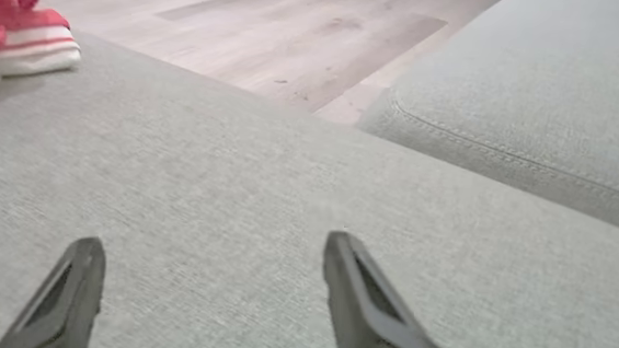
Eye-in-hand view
Q: distance camera point [393, 277]
I need it in mm.
A: 213
Q: Report the depth value at the pale wooden floor at pixel [270, 8]. I need it in mm.
A: 2049
Q: Which is farther from the spot the photo was taken from, point [263, 189] or point [139, 107]?
A: point [139, 107]
